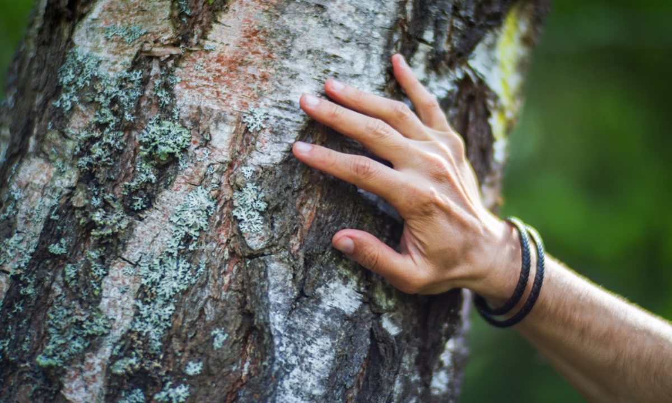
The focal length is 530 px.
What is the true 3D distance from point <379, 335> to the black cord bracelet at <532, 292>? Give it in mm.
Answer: around 104 mm
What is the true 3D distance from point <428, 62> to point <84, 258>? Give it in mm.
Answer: around 245 mm
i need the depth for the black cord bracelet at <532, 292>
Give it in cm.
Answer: around 34.1 cm
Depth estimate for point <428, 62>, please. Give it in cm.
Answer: around 35.6 cm
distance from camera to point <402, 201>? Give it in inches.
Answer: around 12.3 in
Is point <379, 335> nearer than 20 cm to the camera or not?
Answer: no
